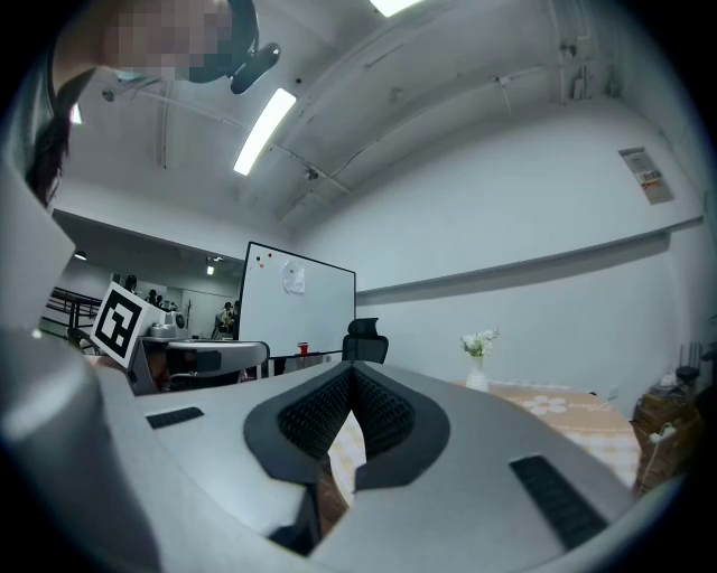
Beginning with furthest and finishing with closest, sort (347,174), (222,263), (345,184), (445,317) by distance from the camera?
(222,263) → (345,184) → (347,174) → (445,317)

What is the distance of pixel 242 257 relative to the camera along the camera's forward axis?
2.632 meters

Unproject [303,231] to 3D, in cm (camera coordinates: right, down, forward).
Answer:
(-106.1, -103.3, 327.9)

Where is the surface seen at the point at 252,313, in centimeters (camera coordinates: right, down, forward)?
(-75.4, 23.7, 112.1)

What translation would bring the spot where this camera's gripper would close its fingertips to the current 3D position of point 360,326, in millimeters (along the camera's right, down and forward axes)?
(49, 333, 1328)

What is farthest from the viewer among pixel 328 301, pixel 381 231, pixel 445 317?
pixel 381 231

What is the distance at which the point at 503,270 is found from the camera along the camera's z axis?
1.104m

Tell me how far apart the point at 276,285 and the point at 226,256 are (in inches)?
77.95

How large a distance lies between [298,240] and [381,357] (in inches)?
114.28

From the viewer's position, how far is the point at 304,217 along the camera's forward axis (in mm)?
3165

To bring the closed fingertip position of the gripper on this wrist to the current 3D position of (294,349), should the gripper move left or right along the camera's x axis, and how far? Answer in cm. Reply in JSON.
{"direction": "left", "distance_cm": 50.0}

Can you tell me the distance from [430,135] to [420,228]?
1186 mm

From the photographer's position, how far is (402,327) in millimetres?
1650

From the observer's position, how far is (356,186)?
7.740 feet

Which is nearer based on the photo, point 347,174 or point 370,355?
point 370,355

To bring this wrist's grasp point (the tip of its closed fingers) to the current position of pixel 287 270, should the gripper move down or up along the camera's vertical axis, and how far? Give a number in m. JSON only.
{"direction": "up", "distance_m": 0.152}

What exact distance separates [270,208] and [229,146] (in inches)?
58.67

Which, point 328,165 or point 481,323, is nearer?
point 481,323

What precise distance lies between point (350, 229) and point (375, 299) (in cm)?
102.5

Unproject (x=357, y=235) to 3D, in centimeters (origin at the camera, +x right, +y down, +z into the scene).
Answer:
(3.4, -60.1, 214.4)

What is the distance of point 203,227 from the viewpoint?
2152 millimetres

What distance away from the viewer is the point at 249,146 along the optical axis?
4.335 feet

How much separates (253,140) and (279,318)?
1.794 metres

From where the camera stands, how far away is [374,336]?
1.310m

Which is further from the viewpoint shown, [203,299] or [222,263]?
[222,263]

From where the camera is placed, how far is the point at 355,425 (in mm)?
472

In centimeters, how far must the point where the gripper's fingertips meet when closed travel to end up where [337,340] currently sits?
164.1
